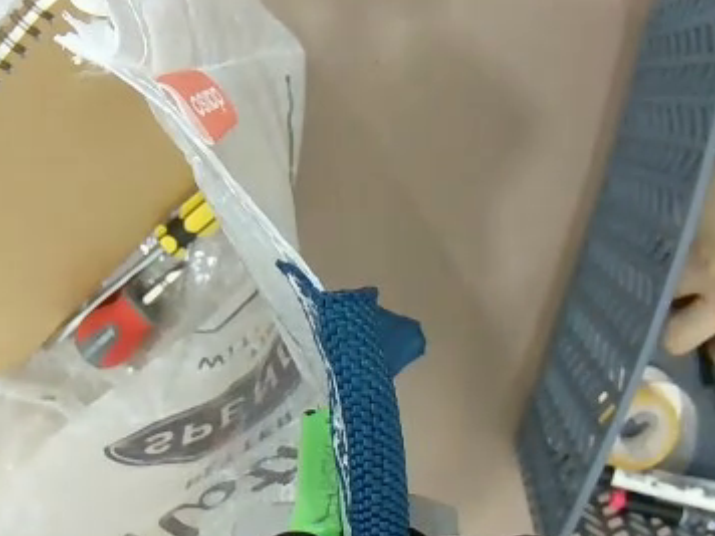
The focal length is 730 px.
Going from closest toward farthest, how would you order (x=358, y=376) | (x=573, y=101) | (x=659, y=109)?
(x=358, y=376)
(x=659, y=109)
(x=573, y=101)

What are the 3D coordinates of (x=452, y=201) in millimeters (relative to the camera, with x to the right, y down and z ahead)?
(50, -35, 376)

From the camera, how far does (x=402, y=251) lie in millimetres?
382

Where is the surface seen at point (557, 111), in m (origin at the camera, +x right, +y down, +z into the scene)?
(0.106, -0.082, 0.366)

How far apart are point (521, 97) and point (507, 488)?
0.226 metres

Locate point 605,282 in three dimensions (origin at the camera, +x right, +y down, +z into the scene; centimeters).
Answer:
(11.8, 0.6, 33.2)

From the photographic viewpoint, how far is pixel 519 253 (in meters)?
0.383

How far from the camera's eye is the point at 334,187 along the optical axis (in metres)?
0.373

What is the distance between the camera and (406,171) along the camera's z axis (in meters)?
0.372

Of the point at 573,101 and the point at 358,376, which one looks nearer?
the point at 358,376

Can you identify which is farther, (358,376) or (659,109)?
(659,109)

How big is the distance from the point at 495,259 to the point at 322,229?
0.093 meters

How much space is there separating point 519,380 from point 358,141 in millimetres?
160

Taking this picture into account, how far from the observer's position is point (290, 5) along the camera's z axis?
351mm

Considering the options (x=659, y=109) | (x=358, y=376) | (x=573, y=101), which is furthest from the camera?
(x=573, y=101)

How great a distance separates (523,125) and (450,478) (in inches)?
8.08

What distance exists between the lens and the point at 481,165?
0.372 meters

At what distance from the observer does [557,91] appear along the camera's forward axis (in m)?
0.363

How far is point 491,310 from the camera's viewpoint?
1.281ft

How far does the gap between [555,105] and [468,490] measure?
225 millimetres

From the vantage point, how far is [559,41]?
357mm

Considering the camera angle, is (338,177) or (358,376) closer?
(358,376)

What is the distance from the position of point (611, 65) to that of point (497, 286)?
134mm
